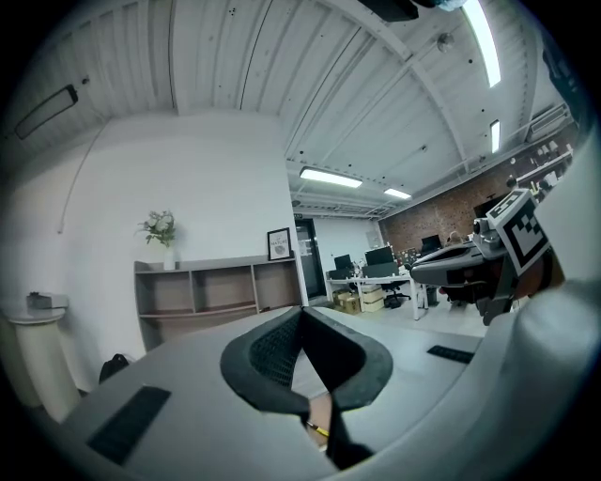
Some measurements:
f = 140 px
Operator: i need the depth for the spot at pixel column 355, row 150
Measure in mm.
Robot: 2148mm
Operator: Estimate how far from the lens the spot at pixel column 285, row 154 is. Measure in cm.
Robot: 204.8cm
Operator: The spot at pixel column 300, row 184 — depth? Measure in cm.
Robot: 281.4cm
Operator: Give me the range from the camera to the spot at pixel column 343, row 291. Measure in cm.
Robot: 376.9cm
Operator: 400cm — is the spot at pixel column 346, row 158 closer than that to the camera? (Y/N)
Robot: Y
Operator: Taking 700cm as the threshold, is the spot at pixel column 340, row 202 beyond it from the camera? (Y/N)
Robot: N
